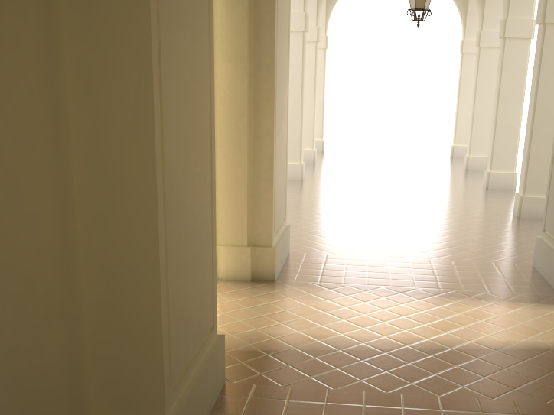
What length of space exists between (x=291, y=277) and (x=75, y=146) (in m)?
5.09

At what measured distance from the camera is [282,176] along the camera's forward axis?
9045mm

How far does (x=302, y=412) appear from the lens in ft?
16.1

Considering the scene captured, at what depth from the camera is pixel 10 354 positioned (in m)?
3.07

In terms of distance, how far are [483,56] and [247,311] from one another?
15.2 meters

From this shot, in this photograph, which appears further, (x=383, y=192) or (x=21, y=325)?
(x=383, y=192)

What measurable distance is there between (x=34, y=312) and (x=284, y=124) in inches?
238

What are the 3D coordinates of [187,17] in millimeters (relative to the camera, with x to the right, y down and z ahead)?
(-528, -1121, 4204)

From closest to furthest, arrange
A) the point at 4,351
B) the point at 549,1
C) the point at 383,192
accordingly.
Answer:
the point at 4,351
the point at 549,1
the point at 383,192

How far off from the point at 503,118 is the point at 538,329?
34.7 ft

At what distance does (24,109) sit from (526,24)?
1496 centimetres

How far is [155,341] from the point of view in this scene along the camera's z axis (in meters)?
3.85

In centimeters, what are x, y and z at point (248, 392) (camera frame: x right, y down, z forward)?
(-23, 147, 523)

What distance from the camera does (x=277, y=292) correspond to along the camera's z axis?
25.8ft

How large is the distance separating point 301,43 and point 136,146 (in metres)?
13.6

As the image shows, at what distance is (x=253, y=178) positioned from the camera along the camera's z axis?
8207 millimetres

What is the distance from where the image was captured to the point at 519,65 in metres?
16.1

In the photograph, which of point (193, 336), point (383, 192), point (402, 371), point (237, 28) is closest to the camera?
point (193, 336)

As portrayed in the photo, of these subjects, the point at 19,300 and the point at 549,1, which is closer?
the point at 19,300

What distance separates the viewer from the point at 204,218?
4.77 m

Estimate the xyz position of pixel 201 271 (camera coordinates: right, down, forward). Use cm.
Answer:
(-53, 45, 472)

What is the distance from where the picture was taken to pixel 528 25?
52.1ft

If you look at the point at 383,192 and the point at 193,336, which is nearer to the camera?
the point at 193,336
